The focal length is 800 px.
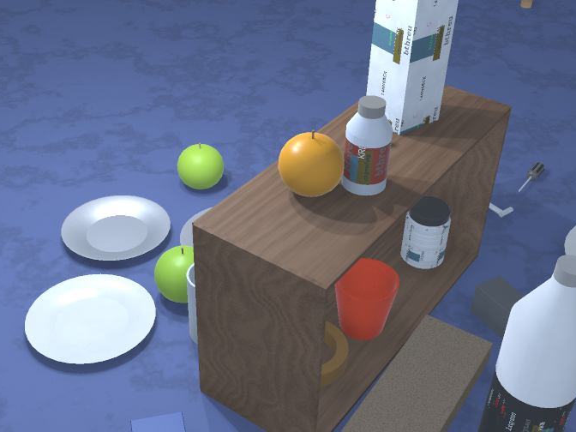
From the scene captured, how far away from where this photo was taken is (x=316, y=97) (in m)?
1.672

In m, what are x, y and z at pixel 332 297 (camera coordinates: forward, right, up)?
(1.170, 0.065, -0.119)

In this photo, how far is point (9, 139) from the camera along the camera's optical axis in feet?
4.917

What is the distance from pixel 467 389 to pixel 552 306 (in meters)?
0.272

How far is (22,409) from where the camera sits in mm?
993

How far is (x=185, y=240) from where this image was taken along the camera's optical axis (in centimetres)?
124.8

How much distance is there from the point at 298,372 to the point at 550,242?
606 millimetres

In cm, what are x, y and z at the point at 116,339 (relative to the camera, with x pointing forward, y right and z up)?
(108.6, -23.4, -16.9)

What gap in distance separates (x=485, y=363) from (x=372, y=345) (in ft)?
0.497

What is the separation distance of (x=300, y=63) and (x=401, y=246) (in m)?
0.676

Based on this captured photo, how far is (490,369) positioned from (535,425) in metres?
0.232

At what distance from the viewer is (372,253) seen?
125.4 centimetres

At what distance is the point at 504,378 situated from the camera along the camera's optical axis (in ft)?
2.757

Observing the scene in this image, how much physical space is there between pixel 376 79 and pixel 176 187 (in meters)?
0.493

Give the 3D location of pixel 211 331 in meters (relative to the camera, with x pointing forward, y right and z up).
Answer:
(0.945, -0.091, -0.136)

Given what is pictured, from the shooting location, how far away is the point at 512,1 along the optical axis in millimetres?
2141

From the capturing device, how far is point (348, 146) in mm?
898

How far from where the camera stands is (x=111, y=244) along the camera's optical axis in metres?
1.252
